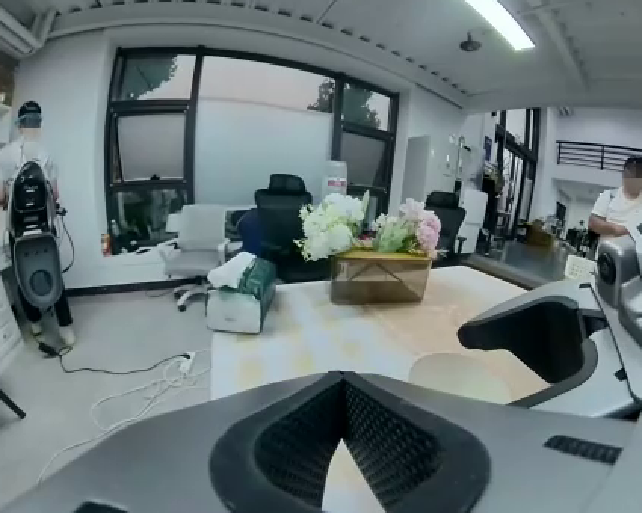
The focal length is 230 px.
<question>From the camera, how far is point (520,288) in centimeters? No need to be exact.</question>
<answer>Approx. 54 centimetres.</answer>
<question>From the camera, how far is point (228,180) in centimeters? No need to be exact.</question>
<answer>Approx. 245 centimetres.</answer>
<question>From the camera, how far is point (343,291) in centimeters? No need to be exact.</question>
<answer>Approx. 43 centimetres.</answer>
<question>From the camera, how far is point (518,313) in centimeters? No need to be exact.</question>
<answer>Approx. 13 centimetres.</answer>
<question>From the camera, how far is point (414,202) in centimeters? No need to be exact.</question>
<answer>Approx. 46 centimetres.</answer>
